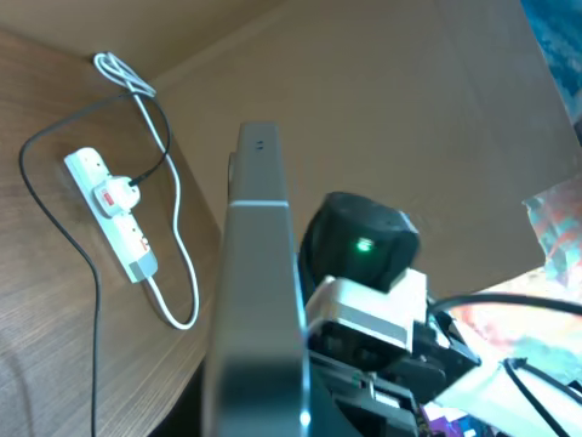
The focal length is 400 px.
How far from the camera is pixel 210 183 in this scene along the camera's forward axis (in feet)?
3.100

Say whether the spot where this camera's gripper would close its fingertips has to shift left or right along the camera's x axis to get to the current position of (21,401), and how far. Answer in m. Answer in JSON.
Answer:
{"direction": "left", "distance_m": 0.229}

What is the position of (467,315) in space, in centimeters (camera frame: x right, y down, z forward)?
(108.8, 59.9, 253.3)

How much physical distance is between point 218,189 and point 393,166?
408 millimetres

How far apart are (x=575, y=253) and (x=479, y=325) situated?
68.0cm

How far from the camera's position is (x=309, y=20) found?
84.8 centimetres

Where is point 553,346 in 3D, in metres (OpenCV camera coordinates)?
(1.593, 0.780, 2.524)

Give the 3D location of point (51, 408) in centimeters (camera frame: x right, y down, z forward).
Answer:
(-22.6, 18.0, 34.9)

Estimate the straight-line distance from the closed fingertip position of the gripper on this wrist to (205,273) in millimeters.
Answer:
713

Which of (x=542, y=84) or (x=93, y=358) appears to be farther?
(x=542, y=84)

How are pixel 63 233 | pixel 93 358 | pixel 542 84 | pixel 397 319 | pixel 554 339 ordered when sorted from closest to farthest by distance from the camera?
pixel 397 319
pixel 93 358
pixel 63 233
pixel 542 84
pixel 554 339

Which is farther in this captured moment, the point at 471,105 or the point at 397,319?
the point at 471,105

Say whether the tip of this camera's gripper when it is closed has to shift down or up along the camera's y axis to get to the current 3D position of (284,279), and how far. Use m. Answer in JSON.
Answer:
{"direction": "up", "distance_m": 0.023}

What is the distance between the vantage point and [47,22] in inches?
21.40

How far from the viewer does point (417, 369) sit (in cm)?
28.0

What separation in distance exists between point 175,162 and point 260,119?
21.6 centimetres

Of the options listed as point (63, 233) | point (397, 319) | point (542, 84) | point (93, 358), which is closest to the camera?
point (397, 319)

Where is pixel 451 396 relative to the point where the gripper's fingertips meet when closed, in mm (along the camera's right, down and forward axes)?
(135, 106, 224)

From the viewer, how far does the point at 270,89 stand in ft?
2.898

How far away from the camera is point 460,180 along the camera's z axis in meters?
0.897

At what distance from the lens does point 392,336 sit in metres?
0.186

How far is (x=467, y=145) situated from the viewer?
0.880m

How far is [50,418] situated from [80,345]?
3.22 inches

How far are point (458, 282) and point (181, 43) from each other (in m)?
0.820

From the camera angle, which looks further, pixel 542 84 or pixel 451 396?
pixel 542 84

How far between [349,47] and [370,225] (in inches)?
27.80

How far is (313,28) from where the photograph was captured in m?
0.851
